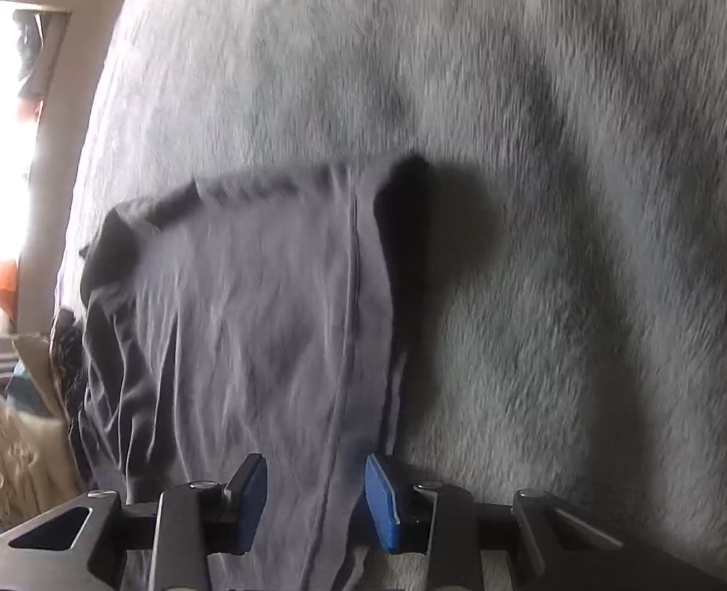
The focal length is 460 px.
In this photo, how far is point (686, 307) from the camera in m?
0.09

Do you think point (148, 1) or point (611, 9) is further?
point (148, 1)

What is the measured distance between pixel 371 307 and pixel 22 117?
2.00m

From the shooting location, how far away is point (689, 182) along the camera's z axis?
0.09 metres

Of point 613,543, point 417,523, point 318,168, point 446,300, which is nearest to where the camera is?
point 613,543

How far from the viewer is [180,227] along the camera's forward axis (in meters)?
0.29

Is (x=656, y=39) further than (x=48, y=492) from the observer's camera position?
No

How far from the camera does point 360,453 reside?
0.540 ft

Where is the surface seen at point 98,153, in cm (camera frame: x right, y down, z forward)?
(-43.9, -25.6, 67.7)

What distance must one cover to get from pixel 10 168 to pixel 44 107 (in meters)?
0.62

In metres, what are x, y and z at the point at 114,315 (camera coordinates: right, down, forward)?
(-0.230, 0.013, 0.390)

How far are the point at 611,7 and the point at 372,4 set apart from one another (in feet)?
0.35

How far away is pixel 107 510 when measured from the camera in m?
0.07

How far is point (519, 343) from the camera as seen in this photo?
0.12m

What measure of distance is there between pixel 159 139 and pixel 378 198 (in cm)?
31.2

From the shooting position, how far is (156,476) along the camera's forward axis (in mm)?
313

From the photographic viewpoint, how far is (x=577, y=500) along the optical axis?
10.5 centimetres

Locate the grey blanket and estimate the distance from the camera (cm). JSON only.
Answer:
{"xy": [601, 187], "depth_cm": 10.5}
